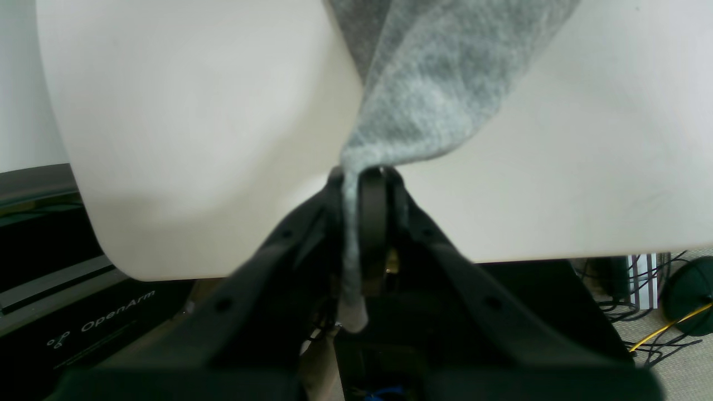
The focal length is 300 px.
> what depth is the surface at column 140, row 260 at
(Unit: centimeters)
It's roughly 27.6 cm from the lens.
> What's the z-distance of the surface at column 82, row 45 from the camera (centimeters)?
Close to 24.9 cm.
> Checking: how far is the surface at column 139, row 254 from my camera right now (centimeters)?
It's 27.4 cm away.
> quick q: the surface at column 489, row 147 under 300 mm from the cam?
yes
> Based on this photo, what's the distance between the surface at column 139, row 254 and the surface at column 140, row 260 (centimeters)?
Looks like 0.6 cm.
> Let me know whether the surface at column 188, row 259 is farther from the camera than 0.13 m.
yes
